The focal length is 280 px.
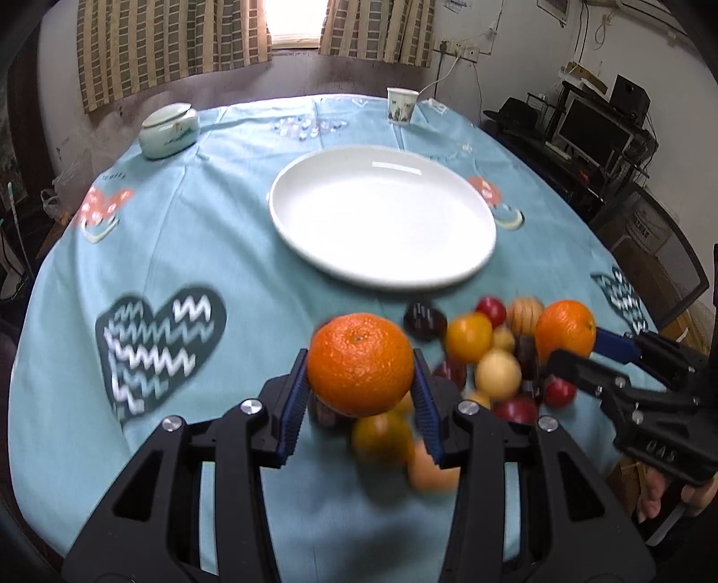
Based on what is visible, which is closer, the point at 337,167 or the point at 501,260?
the point at 501,260

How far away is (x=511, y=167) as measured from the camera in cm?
44.0

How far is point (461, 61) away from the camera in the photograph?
0.93 m

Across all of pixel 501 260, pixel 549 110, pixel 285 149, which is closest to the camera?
pixel 501 260

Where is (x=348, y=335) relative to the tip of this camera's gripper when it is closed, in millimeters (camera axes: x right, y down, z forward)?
(-4, -15, -27)

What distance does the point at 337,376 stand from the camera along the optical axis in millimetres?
93

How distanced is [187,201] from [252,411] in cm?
34.3

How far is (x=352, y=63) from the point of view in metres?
0.90

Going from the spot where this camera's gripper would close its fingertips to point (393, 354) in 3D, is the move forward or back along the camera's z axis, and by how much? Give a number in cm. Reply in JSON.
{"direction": "back", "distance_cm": 2.8}

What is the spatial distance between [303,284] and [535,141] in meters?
1.25

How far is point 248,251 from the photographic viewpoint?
0.26 m

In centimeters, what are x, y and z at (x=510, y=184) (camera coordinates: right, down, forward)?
(26.5, -17.5, 40.8)

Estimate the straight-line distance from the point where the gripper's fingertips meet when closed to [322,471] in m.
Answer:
0.09

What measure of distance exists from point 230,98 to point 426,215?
1.09m

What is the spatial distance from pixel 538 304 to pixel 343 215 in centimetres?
22.3

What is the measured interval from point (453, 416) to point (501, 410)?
0.12 metres

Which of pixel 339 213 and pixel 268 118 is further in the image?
pixel 268 118

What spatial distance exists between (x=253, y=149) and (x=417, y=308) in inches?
15.51

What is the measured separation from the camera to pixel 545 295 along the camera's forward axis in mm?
266

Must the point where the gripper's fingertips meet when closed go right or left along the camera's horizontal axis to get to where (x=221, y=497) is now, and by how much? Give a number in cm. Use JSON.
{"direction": "left", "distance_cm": 2.9}

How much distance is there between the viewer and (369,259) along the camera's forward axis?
265 mm

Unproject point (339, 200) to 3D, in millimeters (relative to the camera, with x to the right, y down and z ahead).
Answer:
(-23, -100, 319)

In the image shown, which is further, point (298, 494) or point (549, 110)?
point (549, 110)

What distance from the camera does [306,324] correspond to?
219 millimetres

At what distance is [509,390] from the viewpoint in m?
0.17

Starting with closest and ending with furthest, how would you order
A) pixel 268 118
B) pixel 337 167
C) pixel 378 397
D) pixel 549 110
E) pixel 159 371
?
pixel 378 397
pixel 159 371
pixel 337 167
pixel 268 118
pixel 549 110

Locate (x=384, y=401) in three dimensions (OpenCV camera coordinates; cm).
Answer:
(1.0, 4.3, 9.5)
